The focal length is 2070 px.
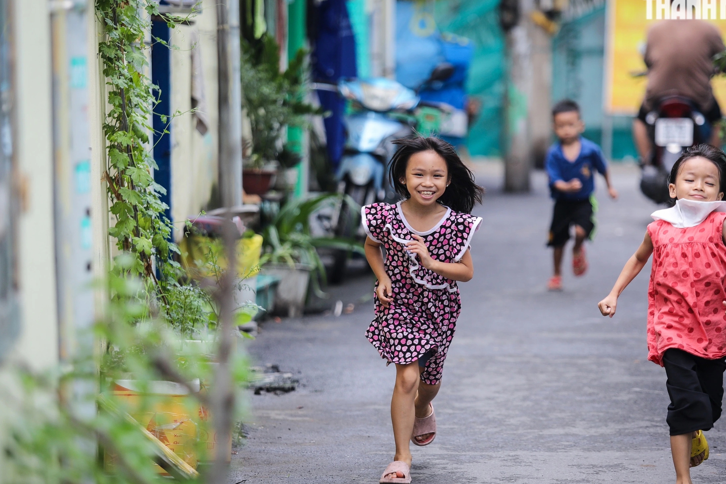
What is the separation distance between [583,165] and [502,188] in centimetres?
1507

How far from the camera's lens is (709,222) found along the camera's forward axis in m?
7.66

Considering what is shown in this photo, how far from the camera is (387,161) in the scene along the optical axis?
701 inches

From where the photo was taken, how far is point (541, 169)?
128 ft

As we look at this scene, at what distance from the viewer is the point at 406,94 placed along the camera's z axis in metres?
18.5

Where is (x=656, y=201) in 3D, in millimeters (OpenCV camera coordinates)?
(2817, -386, 19902)

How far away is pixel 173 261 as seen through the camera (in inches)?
375

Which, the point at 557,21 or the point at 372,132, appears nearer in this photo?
the point at 372,132

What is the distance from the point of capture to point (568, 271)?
1820cm

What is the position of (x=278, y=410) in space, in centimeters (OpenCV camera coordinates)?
(-41, 81, 1001)

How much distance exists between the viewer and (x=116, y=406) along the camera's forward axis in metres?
5.24

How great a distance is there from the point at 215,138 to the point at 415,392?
6772 millimetres

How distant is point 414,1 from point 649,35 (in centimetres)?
1629

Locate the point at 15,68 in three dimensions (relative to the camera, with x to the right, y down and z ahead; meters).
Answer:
(-0.76, -0.38, 4.55)

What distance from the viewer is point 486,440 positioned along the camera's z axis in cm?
908

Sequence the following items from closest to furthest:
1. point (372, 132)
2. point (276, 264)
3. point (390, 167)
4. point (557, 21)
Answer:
point (390, 167) → point (276, 264) → point (372, 132) → point (557, 21)

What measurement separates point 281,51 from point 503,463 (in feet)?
34.5

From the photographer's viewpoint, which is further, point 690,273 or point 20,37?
point 690,273

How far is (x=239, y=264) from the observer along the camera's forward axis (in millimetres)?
10509

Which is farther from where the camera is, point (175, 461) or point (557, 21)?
point (557, 21)

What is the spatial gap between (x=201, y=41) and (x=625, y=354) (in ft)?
11.3

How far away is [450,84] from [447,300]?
21.2 meters

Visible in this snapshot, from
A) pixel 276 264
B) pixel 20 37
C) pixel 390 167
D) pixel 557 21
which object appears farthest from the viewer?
pixel 557 21
